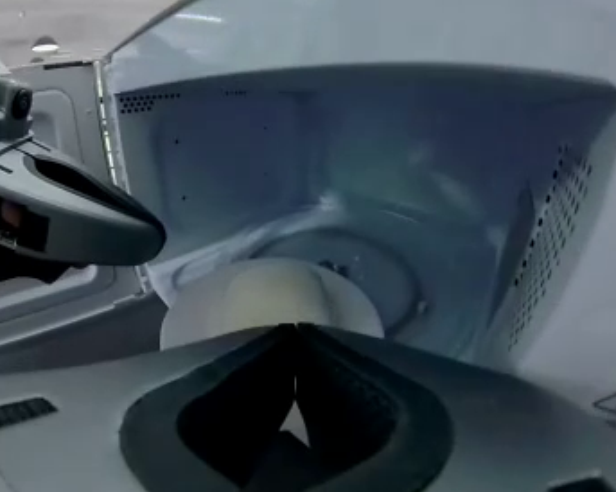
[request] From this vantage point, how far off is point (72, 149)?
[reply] 16.9 centimeters
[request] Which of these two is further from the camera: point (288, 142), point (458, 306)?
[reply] point (288, 142)
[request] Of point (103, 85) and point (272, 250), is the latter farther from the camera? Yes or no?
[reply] yes
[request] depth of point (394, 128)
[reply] 29.5 centimeters
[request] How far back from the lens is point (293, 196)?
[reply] 39.6 centimeters
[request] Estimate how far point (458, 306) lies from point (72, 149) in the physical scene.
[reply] 35.2 centimeters
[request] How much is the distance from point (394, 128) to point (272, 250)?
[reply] 20.4 centimeters
